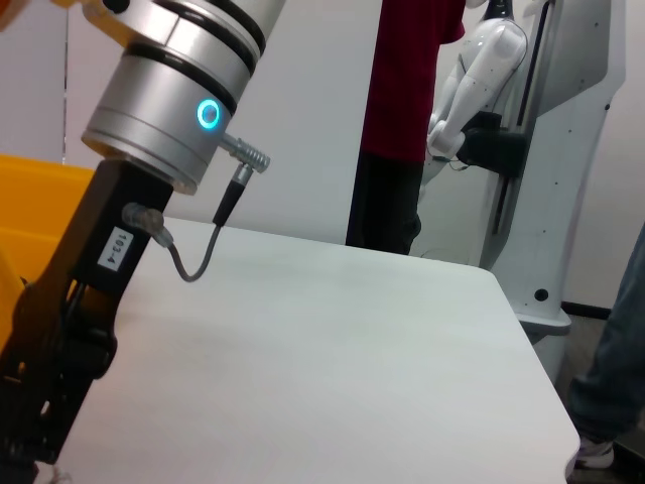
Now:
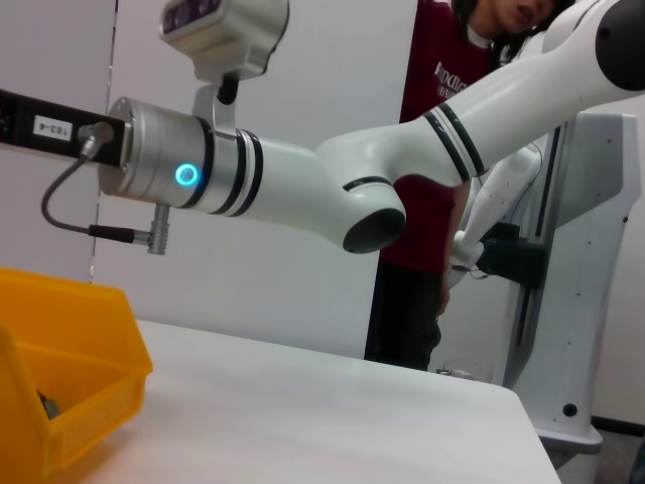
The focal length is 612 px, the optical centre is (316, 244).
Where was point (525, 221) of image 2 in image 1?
[507, 109]
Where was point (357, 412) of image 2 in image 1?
[339, 293]
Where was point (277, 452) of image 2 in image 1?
[263, 329]
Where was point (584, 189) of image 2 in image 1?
[568, 75]
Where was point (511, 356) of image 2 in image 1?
[487, 245]
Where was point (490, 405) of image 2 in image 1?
[468, 285]
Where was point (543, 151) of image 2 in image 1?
[529, 36]
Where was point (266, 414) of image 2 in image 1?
[251, 296]
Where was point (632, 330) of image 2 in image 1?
[605, 219]
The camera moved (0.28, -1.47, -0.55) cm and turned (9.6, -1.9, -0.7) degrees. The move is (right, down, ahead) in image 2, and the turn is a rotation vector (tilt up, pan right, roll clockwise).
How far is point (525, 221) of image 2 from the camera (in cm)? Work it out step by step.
Same point in image 1: (507, 109)
Lens distortion: small
Without the rotation = (507, 109) rotated by (-9.6, 1.9, 0.7) degrees = (526, 215)
Shift in y = 215 - 221 = -6 px, too small to triangulate
Depth by eye ≈ 203.1 cm
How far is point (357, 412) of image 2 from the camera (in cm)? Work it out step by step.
Same point in image 1: (339, 293)
Lens distortion: small
Without the rotation = (339, 293) rotated by (-9.6, 1.9, 0.7) degrees = (359, 399)
Shift in y = 399 - 412 = -13 px
Pixels from centre = 399 - 244 = 155 px
Depth = (focal length · move down - pixels from centre · move ahead) / shift = (612 · (-1.47) - 155 · (-0.55)) / (-13) = (-899.64 - (-85.25)) / (-13) = -814.39 / (-13) = 62.6 cm
